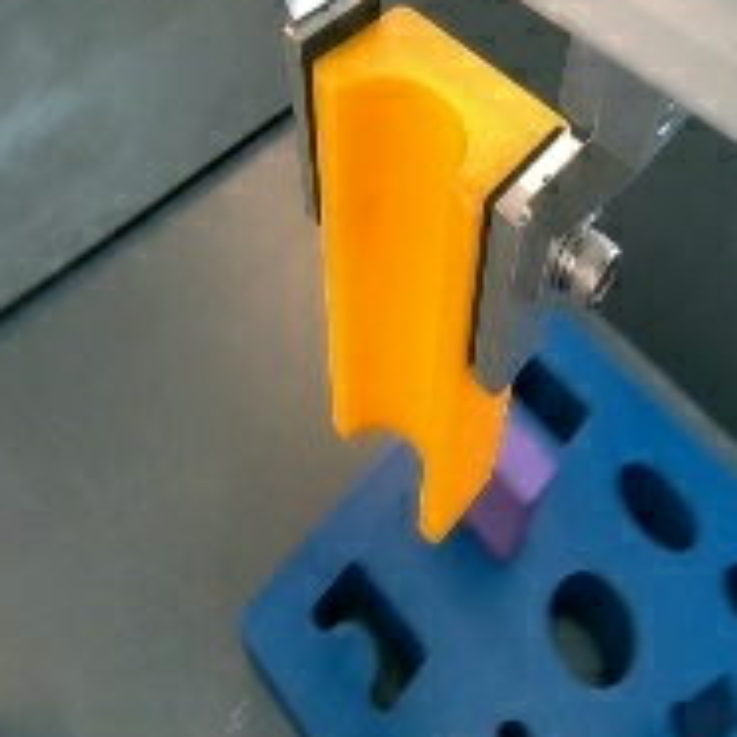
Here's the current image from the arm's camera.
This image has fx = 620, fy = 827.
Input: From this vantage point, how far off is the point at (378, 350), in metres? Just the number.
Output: 0.181
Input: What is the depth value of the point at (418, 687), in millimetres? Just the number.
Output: 277
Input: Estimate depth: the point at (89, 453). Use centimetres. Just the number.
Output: 38.1
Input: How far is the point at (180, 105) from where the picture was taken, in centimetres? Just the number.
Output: 47.3
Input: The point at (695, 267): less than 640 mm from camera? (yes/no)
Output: yes
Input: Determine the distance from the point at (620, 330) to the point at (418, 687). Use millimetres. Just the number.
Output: 253
